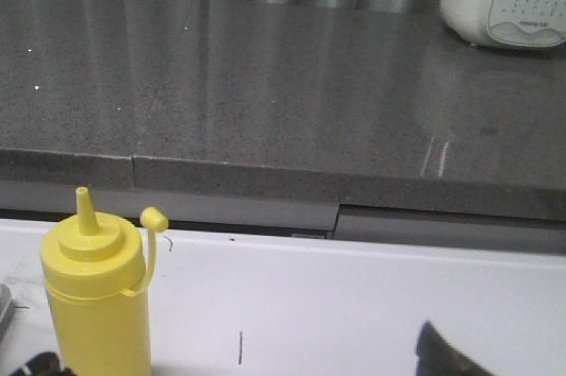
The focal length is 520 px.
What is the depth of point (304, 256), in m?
0.577
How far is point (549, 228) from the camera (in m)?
0.585
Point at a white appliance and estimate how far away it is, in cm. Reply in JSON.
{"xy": [501, 23], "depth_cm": 82.7}
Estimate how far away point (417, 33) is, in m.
0.935
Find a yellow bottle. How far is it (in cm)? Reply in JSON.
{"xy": [97, 275], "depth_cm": 29.9}
